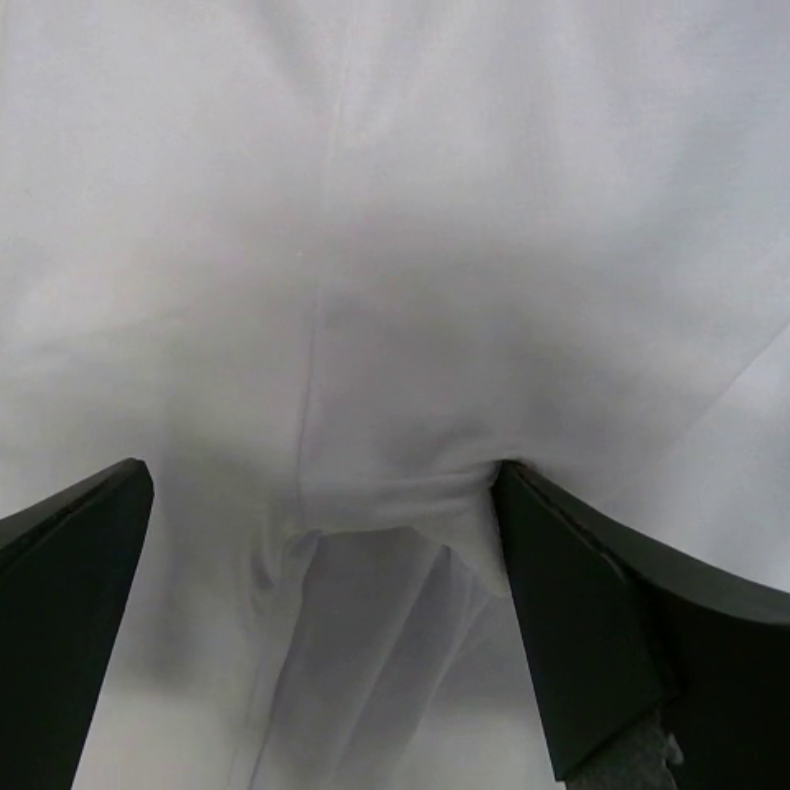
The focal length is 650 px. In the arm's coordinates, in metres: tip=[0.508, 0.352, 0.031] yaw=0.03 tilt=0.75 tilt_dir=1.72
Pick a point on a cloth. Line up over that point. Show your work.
Cloth: pixel (321, 259)
Going straight down, the gripper lands at: (322, 475)
Offset right in the image ≈ 0.000 m
Offset up in the image ≈ 0.050 m
Image right, in the arm's axes = (cos(yaw), sin(yaw)) = (cos(0.03), sin(0.03)) = (1.000, 0.030)
Image up, in the arm's axes = (-sin(yaw), cos(yaw)) = (-0.030, 1.000)
Move = offset right × image right + offset up × image up = 0.000 × (1.000, 0.030) + 0.050 × (-0.030, 1.000) = (-0.002, 0.050) m
Target = tip + move = (0.508, 0.352) + (-0.002, 0.050) = (0.506, 0.402) m
Distance to move = √((-0.002)² + 0.050²) = 0.050 m
Already lined up (within 0.02 m)? 0.050 ≥ 0.02, so no
